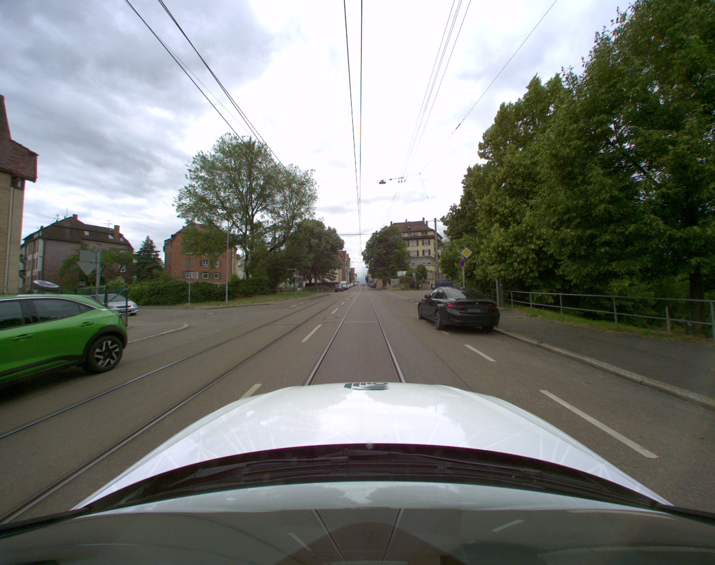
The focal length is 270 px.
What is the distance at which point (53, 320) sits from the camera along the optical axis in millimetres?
4397

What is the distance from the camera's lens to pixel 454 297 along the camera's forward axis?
8.56 meters

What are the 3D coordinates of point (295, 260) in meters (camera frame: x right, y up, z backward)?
(-9.24, 2.75, -36.59)

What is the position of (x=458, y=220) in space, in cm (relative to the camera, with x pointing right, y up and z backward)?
(830, 515, -2302)

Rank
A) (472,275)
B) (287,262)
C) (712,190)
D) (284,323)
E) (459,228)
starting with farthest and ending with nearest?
(287,262) → (459,228) → (472,275) → (284,323) → (712,190)

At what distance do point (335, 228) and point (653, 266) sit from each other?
5909 cm

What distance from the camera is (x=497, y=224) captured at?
1310 centimetres

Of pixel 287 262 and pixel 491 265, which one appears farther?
pixel 287 262

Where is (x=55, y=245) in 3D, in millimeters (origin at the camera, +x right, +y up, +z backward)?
(-56199, 6309, -49004)

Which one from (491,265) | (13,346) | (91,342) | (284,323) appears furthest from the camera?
(491,265)

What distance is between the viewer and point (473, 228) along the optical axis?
21394mm

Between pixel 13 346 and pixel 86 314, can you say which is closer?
pixel 13 346

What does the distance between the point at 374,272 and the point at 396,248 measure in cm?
881

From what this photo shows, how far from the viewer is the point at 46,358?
13.5 ft

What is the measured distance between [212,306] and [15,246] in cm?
1171

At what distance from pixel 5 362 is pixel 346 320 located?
27.8 feet

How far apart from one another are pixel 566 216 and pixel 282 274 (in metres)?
31.3

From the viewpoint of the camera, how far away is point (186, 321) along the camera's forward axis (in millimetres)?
12460

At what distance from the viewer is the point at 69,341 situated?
4455mm

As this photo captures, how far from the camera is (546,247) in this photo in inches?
297

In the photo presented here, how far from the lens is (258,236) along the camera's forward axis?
28524mm

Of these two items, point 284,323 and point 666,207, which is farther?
point 284,323

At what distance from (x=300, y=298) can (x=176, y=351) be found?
20.5 meters
